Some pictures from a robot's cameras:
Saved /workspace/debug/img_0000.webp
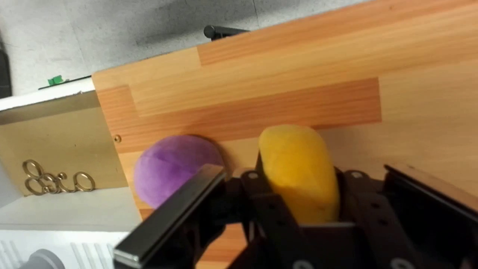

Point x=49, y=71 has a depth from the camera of 1040mm.
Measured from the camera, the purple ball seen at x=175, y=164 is 184mm away.
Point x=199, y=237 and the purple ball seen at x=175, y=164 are 92mm apart.
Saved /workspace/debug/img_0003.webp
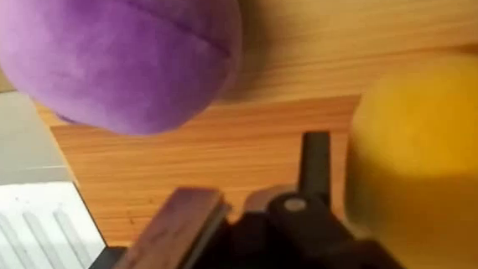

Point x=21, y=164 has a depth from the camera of 311mm.
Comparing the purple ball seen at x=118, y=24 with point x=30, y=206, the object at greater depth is point x=30, y=206.
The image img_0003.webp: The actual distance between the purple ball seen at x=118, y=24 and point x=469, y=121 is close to 88mm.
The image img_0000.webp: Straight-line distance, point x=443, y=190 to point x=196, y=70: 170mm.
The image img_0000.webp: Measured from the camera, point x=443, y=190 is 105mm away.
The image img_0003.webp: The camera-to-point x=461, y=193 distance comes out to 133mm.
